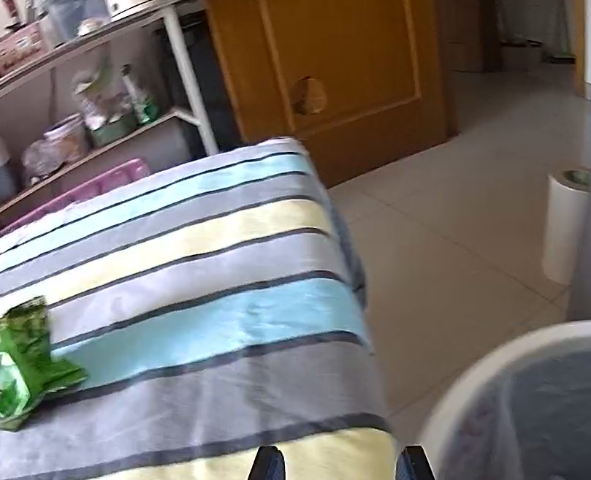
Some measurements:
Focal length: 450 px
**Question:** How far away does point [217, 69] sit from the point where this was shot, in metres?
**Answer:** about 1.22 metres

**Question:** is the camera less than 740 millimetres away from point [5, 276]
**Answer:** yes

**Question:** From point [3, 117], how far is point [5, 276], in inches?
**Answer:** about 44 inches

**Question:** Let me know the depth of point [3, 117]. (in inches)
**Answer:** about 47 inches

